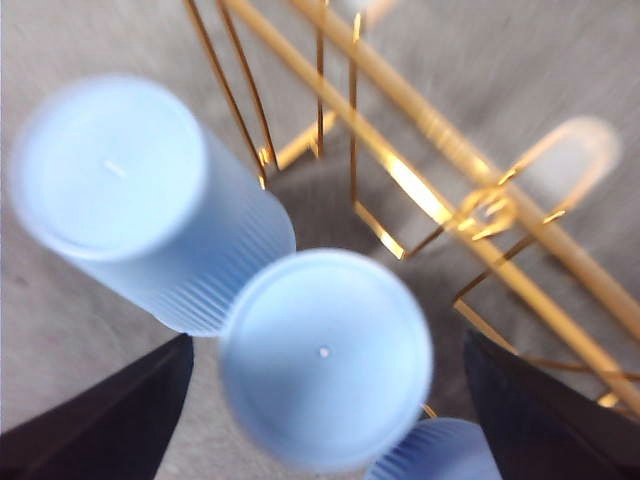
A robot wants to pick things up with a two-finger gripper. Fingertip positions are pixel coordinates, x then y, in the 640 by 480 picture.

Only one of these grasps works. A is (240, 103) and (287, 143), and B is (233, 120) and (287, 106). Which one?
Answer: B

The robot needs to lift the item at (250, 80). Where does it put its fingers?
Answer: [[243, 126], [282, 114]]

